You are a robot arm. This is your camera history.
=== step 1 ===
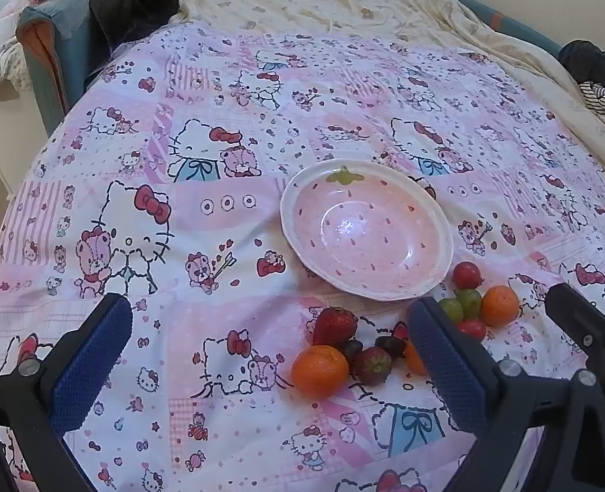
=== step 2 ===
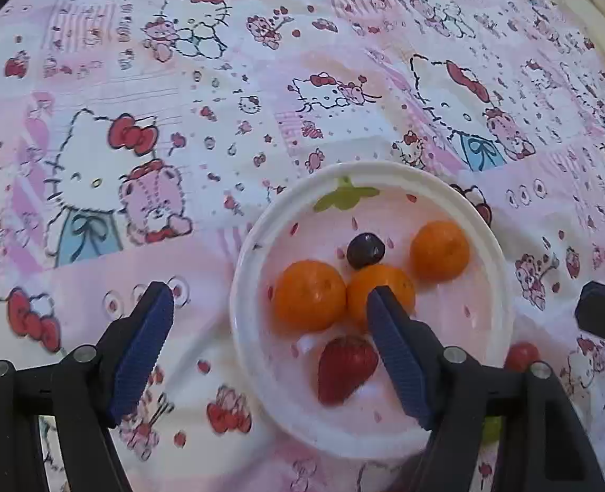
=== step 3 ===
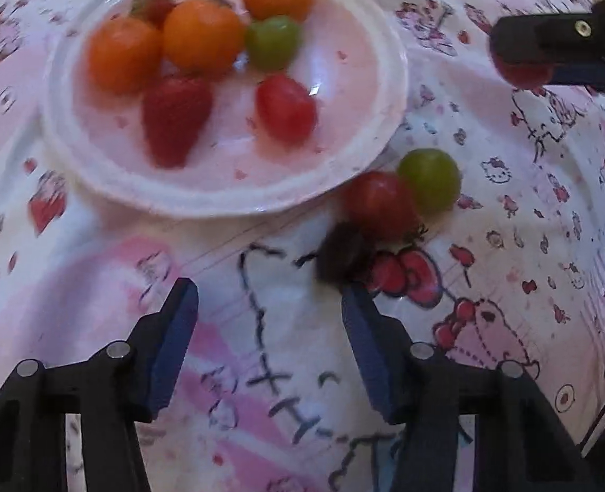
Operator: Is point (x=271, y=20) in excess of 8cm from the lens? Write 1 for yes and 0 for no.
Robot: 1
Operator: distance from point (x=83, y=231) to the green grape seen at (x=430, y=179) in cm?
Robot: 15.4cm
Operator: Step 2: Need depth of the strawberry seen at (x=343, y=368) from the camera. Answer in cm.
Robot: 17.7cm
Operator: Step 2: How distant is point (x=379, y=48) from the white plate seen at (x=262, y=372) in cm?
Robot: 30.8cm
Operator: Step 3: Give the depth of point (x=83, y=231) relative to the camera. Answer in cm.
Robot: 11.4cm
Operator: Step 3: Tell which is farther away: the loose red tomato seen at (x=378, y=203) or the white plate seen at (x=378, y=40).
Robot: The white plate
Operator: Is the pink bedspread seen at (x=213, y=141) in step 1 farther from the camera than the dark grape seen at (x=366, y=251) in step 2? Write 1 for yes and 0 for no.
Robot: 1
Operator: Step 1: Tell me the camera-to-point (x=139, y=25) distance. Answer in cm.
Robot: 76.3cm
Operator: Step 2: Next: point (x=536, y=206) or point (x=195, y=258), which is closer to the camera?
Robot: Point (x=195, y=258)
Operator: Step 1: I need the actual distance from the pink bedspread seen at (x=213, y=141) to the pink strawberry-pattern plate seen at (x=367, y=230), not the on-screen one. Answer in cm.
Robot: 22.5cm
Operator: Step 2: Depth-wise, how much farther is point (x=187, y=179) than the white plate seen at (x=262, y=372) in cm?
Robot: 3.2cm
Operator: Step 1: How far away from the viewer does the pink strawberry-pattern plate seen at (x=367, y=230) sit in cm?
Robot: 36.7cm
